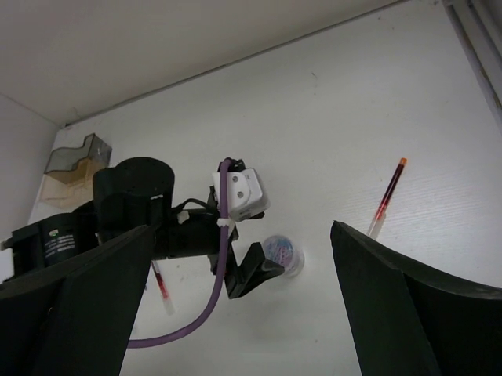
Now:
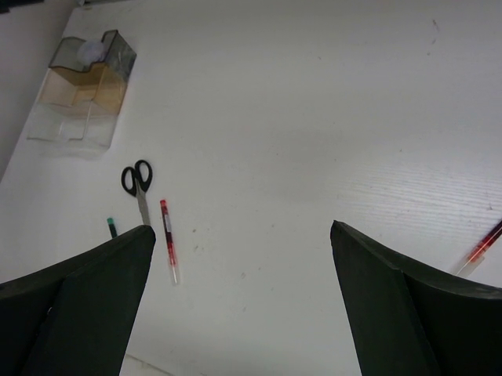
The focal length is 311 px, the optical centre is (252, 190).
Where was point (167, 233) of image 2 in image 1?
[157, 274]
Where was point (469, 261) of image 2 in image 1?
[376, 219]
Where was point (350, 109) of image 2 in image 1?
[272, 143]
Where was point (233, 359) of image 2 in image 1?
[227, 357]
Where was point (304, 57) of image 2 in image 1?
[234, 117]
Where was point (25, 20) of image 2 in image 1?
[22, 146]
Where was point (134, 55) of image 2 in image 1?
[110, 148]
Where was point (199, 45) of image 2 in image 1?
[158, 130]
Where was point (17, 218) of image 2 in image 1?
hidden
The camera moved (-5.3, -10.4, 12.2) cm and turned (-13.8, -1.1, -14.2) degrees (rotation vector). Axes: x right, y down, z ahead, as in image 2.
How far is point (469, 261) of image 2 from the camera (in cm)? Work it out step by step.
In image 1: (376, 219)
Lens distortion: small
With the camera's turn undone = (376, 219) rotated by (13.8, 1.1, 14.2) degrees = (381, 175)
Shift in x = 381 - 469 = -88 px
Pixels from centre = 381 - 252 = 129 px
Depth = (focal length * move right - pixels from centre * move ahead) / shift = (311 * (-5.3) - 129 * 12.2) / (-88) = (-1648.3 - 1573.8) / (-88) = -3222.1 / (-88) = 36.6 cm
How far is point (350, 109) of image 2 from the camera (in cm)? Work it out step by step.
In image 1: (272, 143)
Lens distortion: small
With the camera's turn undone = (272, 143) rotated by (13.8, 1.1, 14.2) degrees = (301, 70)
Shift in x = 301 - 350 = -49 px
Pixels from centre = 301 - 252 = 49 px
Depth = (focal length * move right - pixels from centre * move ahead) / shift = (311 * (-5.3) - 49 * 12.2) / (-49) = (-1648.3 - 597.8) / (-49) = -2246.1 / (-49) = 45.8 cm
